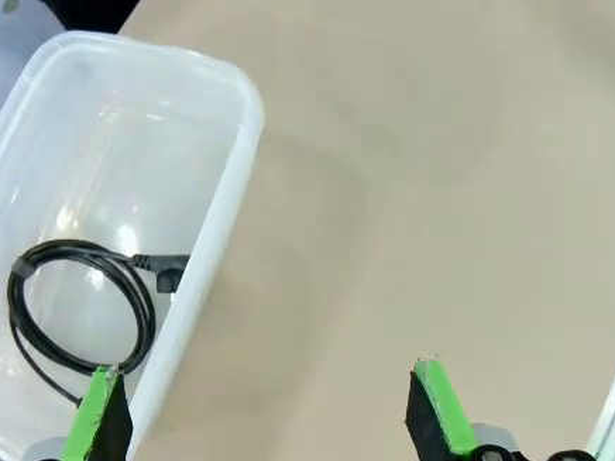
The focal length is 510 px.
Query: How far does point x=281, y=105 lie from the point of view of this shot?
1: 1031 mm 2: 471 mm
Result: 2
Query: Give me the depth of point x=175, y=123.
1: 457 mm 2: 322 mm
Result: 1
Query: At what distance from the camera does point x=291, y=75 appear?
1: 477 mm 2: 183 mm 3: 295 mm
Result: 1
